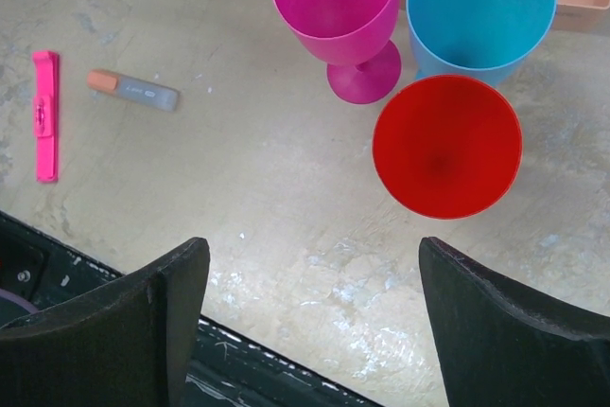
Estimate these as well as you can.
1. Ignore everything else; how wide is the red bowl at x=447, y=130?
83 millimetres or so.
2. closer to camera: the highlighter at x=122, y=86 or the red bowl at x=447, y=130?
Going with the red bowl.
